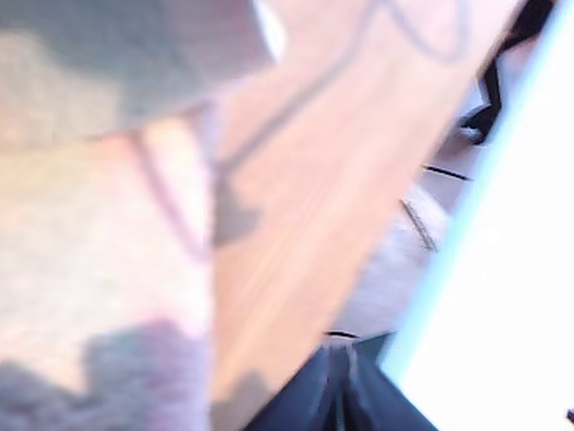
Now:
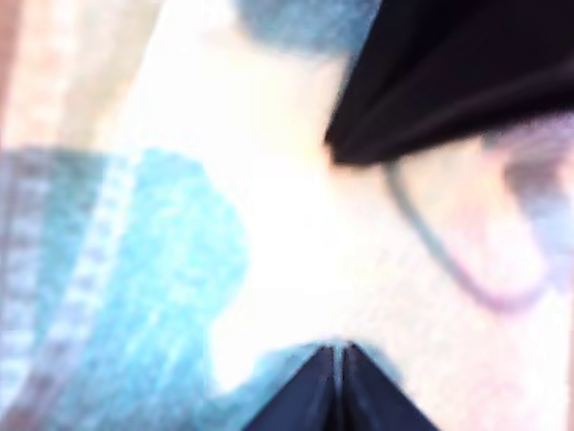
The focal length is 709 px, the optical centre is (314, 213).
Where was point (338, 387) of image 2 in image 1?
on the gripper
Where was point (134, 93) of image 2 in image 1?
out of view
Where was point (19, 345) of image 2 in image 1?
out of view
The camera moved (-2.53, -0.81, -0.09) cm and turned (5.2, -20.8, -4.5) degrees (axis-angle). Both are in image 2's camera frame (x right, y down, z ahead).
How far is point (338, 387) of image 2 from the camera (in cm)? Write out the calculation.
Same point in image 1: it moves with the camera, so can't triangulate
Depth ≈ 11.5 cm
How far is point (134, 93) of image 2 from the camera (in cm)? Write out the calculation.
Same point in image 1: out of view, so can't triangulate
Depth ≈ 13.6 cm
